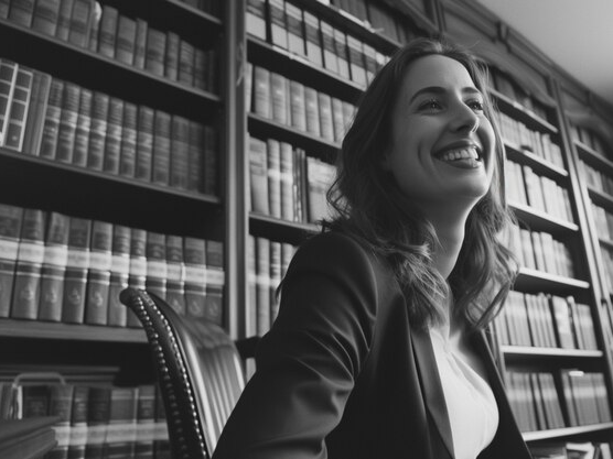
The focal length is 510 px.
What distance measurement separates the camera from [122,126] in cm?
137

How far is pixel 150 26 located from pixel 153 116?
406 millimetres

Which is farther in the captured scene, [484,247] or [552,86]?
[552,86]

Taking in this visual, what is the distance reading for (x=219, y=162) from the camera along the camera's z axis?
1.52 metres

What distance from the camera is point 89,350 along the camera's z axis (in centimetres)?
136

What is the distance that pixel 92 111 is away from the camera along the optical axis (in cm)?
133

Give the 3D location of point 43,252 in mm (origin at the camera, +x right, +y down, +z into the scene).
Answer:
(-594, 52, 1147)

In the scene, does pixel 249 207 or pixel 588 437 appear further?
pixel 588 437

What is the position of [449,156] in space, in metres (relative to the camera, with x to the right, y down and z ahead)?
(0.23, -0.12, 0.81)

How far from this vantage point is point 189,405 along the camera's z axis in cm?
60

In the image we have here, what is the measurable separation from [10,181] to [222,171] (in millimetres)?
550

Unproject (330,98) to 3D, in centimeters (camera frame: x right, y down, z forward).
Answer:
(9, -49, 188)

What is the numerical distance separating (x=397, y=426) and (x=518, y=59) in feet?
9.64

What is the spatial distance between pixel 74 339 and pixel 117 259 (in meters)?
0.21

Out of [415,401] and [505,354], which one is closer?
[415,401]

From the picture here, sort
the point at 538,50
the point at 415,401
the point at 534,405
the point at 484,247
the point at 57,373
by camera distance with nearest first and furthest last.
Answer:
1. the point at 415,401
2. the point at 484,247
3. the point at 57,373
4. the point at 534,405
5. the point at 538,50

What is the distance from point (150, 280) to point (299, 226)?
49 centimetres

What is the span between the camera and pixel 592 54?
324 cm

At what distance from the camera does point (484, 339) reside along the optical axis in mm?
975

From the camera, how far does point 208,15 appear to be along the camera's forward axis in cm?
161

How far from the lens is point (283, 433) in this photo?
0.37 meters

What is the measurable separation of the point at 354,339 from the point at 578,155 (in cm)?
330

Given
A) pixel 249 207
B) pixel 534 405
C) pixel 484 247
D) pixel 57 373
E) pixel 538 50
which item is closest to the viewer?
pixel 484 247
